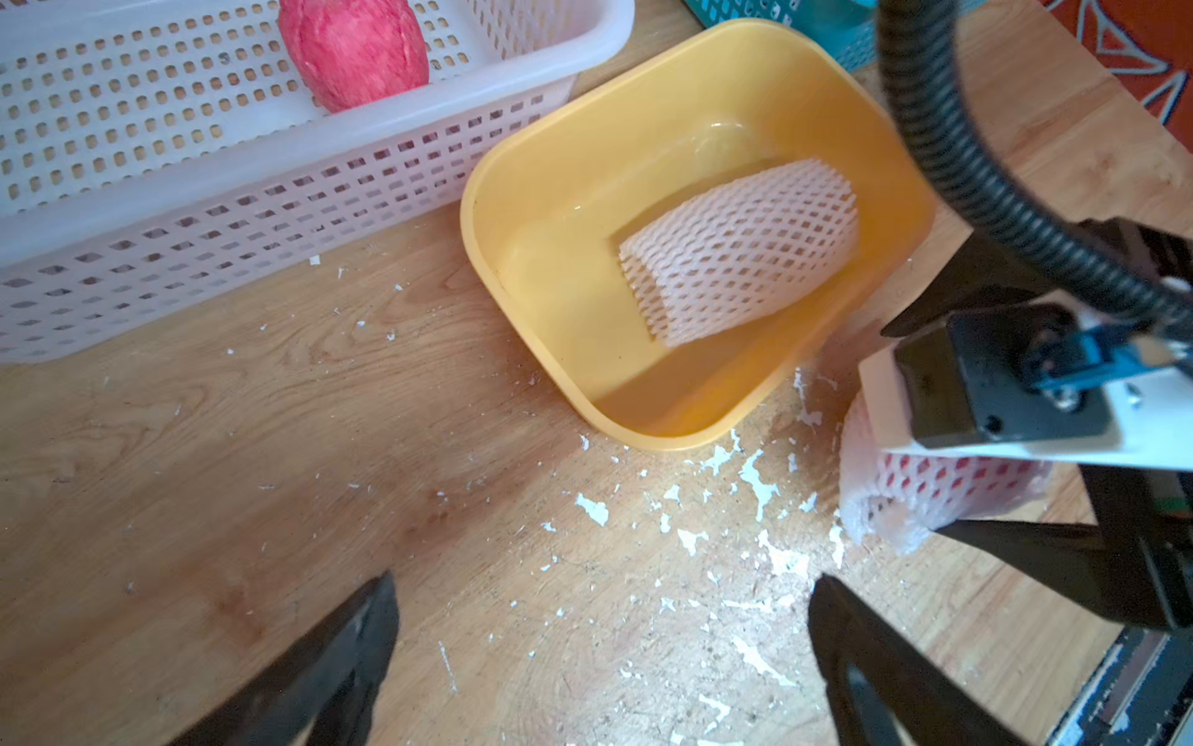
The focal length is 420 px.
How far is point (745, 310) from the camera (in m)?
0.235
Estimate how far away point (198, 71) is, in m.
0.252
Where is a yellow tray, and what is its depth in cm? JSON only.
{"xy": [743, 102], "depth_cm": 28.7}
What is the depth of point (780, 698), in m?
0.209
